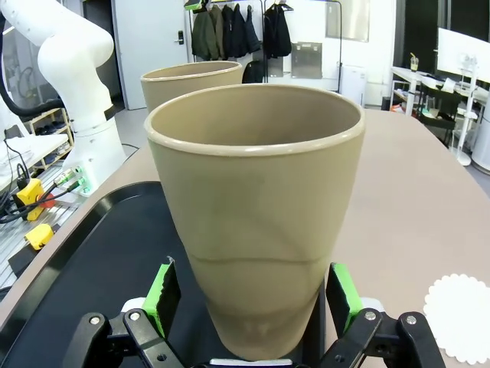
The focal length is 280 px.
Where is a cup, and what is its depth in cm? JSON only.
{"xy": [256, 160], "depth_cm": 7.1}
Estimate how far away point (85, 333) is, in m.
0.078
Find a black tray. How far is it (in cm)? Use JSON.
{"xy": [104, 266], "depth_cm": 24.3}
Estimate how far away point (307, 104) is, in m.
0.129
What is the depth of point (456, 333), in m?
0.157
